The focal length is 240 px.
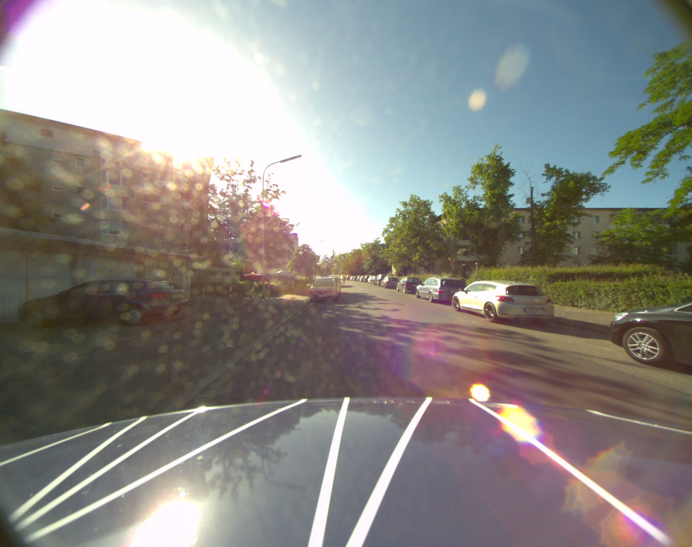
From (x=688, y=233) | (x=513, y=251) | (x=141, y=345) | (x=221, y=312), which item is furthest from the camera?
(x=513, y=251)

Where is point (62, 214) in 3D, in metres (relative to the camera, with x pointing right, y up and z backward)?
(-28.17, 6.15, -24.04)

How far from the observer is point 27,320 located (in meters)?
6.86

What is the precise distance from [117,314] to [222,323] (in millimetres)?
2744

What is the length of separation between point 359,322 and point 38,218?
93.4 feet

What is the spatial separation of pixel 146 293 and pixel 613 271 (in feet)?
63.6

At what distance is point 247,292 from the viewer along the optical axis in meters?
17.2

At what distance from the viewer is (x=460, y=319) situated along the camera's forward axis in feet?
30.0

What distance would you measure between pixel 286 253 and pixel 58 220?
2037cm

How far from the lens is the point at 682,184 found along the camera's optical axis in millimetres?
8771

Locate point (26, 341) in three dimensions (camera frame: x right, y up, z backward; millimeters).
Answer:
(-8056, -1644, -6100)

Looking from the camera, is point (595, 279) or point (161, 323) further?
point (595, 279)

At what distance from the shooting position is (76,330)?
7.32 meters

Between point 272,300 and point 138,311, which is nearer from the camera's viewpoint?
point 138,311

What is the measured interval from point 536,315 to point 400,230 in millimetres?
42420

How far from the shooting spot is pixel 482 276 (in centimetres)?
1709

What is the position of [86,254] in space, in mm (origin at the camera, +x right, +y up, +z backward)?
(-10212, 841, -9499)

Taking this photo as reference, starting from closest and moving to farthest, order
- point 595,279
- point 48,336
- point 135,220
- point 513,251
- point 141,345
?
point 141,345, point 48,336, point 595,279, point 135,220, point 513,251

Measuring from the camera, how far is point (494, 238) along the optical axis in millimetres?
35824

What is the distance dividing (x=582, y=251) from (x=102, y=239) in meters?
69.7

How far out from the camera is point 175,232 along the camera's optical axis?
28.8 m

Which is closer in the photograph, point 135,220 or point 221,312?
point 221,312

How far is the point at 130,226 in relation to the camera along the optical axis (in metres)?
26.6
